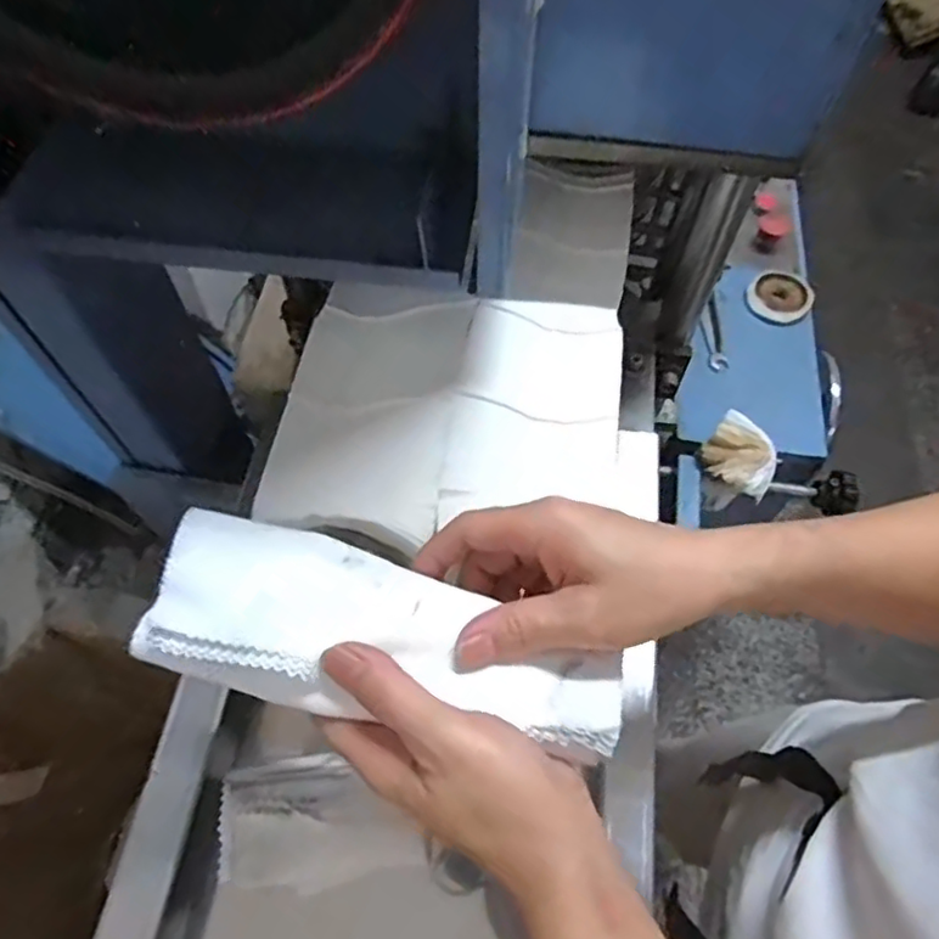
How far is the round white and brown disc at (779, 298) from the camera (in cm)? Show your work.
Opposite edges: (745, 298), (814, 298)
Real size ~ 8.5 cm
Size in pixels = 814 - 745 = 69 px
Focal length ~ 710 px
Depth = focal length * real size / size in pixels = 710 * 8.5 / 69 = 87.5 cm
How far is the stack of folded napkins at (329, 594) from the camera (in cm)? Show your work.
Opposite edges: (161, 575), (620, 724)
Real size ~ 21.6 cm
Size in pixels = sqrt((620 - 161)**2 + (724 - 575)**2) = 483 px
Depth = focal length * real size / size in pixels = 710 * 21.6 / 483 = 31.8 cm
